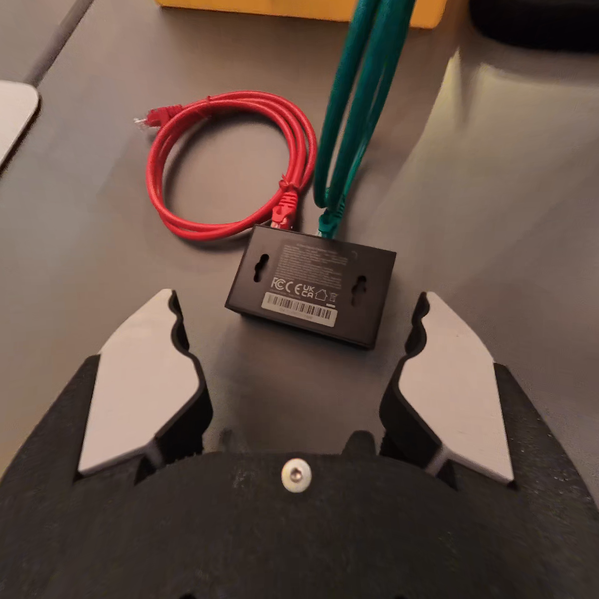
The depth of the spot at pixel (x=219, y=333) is 16.2cm.
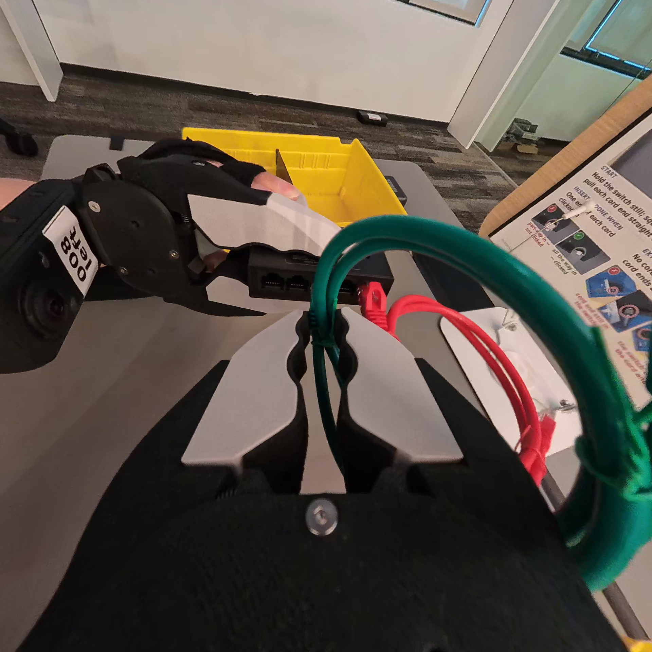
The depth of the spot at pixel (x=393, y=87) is 254.5cm.
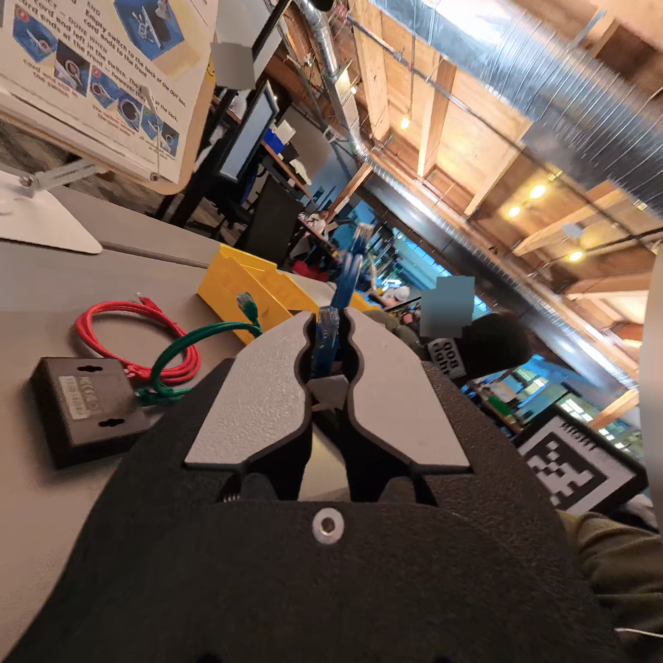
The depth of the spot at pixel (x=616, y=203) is 299.3cm.
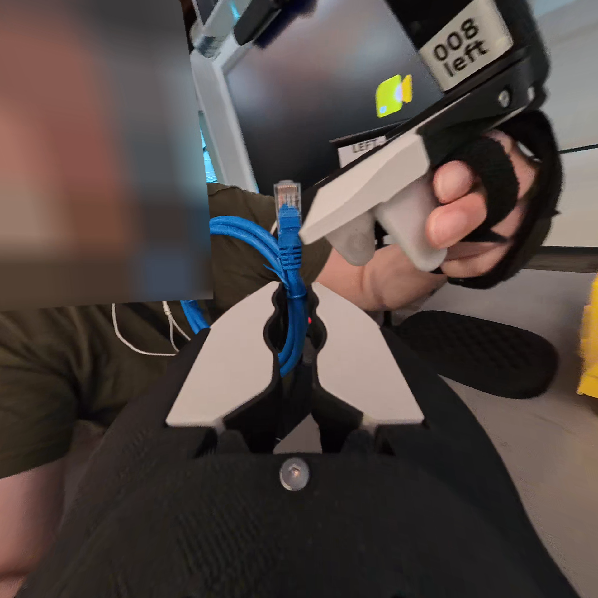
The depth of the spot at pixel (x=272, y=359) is 8.2cm.
